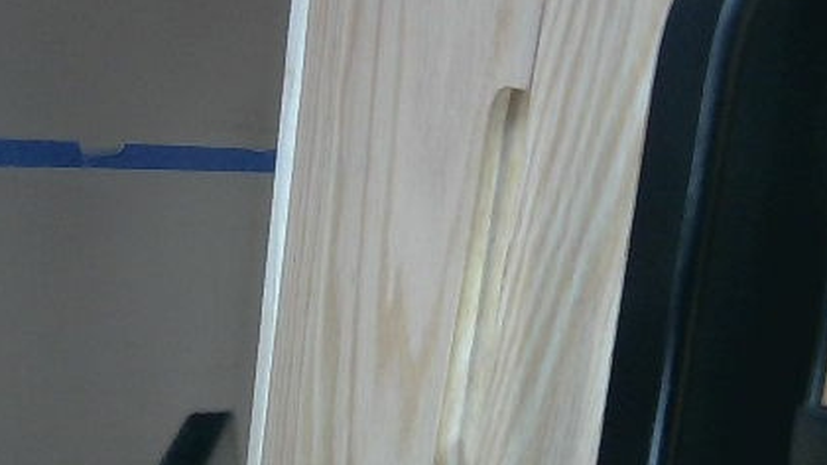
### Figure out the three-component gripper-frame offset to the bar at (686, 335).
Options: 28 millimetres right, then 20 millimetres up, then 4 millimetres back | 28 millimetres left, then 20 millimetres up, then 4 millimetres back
28 millimetres right, then 20 millimetres up, then 4 millimetres back

